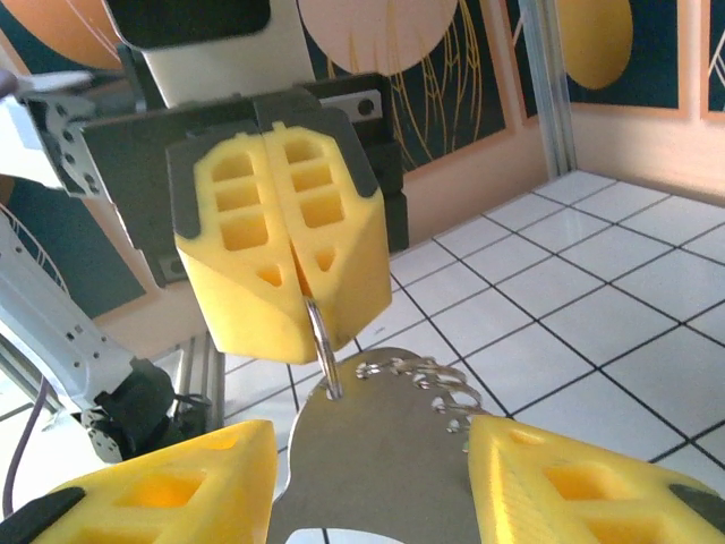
Q1. Please report the distance between the lens and the surface at [316, 444].
A1. 10.5 cm from the camera.

Q2. how far away is the surface at [354, 158] from the camera in this shot
A2. 12.0 cm, roughly.

Q3. Does the surface at [131, 453] sit beyond the 18 cm mark from the camera?
A3. yep

Q4. What is the true 3D distance from the surface at [316, 444] to the surface at [267, 478]?
A4. My estimate is 1.9 cm.

Q5. Work out how far the surface at [623, 43] is from the surface at [131, 453].
A5. My estimate is 81.9 cm.

Q6. Distance between the surface at [65, 359] and the surface at [19, 42] please
A6. About 45.3 cm.

Q7. i need the depth for the surface at [19, 42]
A7. Estimated at 58.2 cm.

